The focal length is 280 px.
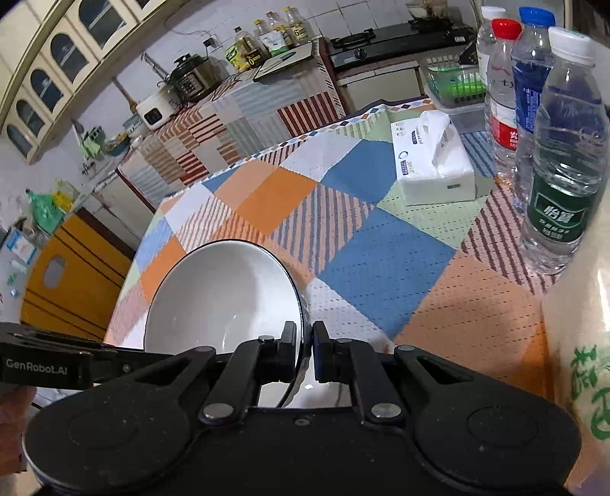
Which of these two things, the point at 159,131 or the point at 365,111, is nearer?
the point at 365,111

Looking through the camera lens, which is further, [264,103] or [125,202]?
[125,202]

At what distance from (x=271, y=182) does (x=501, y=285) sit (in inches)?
16.03

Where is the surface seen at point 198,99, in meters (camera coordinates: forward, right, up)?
(1.317, -0.575, 0.917)

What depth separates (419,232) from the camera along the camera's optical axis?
0.308 m

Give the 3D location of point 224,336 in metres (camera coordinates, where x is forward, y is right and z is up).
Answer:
(0.185, -0.053, -0.049)

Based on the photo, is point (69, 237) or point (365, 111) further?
point (69, 237)

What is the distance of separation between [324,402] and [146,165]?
65.63 inches

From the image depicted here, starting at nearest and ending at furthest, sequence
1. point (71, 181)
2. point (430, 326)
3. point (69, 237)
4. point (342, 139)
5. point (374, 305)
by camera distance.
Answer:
point (430, 326)
point (374, 305)
point (342, 139)
point (69, 237)
point (71, 181)

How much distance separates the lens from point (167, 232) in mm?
594

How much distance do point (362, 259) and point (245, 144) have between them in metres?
1.224

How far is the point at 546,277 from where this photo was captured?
0.672 feet

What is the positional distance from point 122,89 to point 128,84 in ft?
0.218

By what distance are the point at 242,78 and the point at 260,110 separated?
0.752ft

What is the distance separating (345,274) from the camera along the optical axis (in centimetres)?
32.5

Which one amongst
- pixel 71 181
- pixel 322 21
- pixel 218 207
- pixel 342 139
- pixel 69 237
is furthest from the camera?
pixel 71 181

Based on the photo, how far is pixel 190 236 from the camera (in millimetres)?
533

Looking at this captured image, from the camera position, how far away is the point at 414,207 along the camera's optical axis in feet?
1.077

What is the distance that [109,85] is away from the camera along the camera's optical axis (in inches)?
51.81

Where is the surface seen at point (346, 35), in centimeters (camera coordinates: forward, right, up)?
(114.8, 24.3, 123.3)

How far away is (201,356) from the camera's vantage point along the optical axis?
84 millimetres

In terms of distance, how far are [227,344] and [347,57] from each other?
1.288 metres

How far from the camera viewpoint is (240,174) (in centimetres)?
58.1
